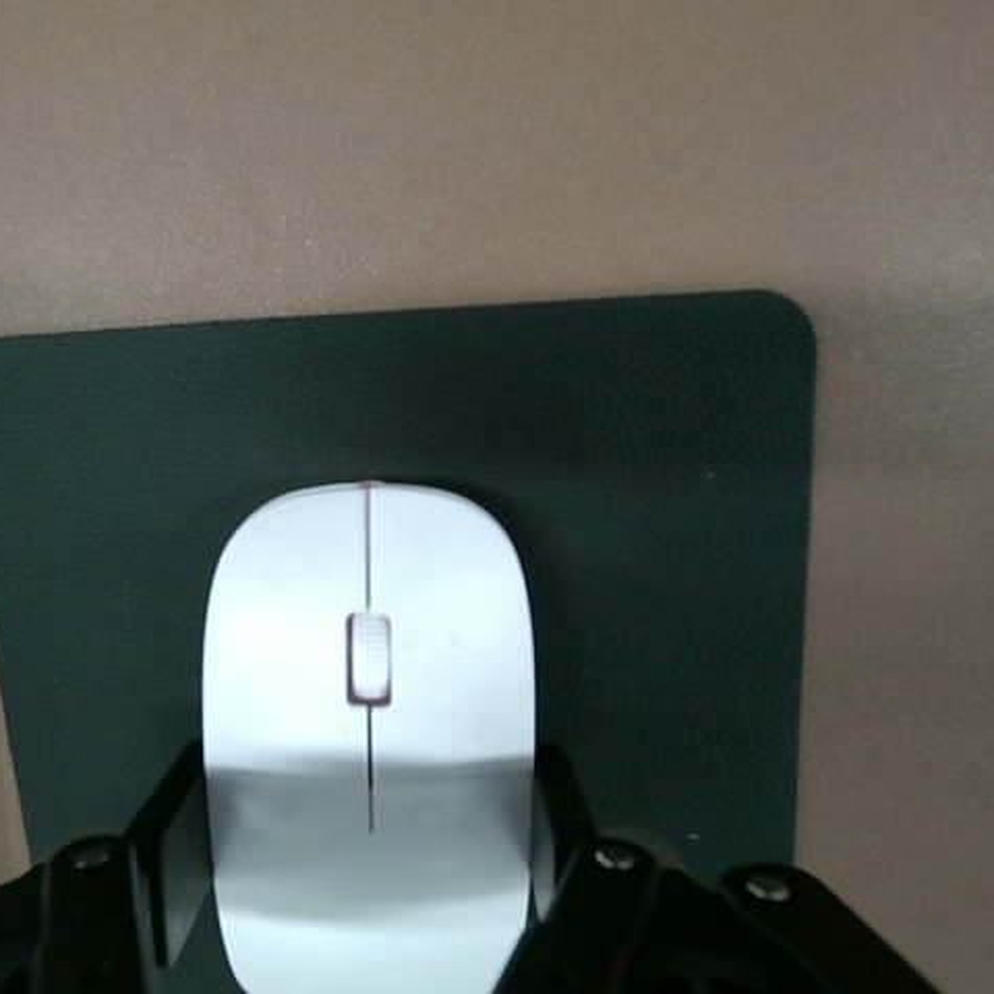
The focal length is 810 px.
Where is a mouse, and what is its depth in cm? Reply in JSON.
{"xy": [369, 636], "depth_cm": 14.1}
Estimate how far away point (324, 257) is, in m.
0.144
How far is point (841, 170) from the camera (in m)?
0.135
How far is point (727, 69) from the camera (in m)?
0.133
